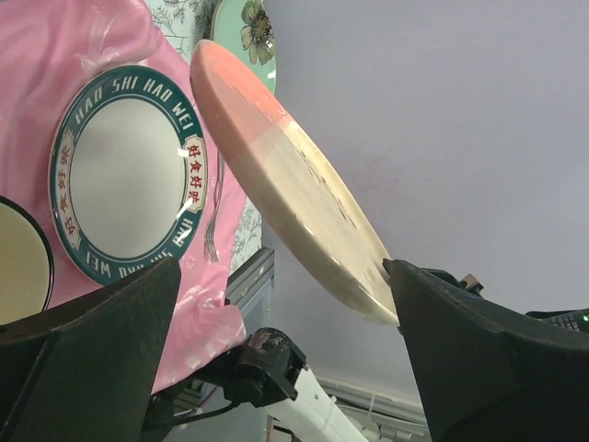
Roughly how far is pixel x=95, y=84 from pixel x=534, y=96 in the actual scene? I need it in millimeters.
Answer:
553
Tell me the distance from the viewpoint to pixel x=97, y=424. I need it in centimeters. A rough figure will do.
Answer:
9
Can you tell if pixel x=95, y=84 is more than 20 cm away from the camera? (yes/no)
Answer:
Yes
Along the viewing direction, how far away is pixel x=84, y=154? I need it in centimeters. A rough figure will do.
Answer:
28
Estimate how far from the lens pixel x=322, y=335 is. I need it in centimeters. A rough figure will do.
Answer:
77
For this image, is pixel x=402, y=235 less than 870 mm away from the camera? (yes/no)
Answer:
Yes
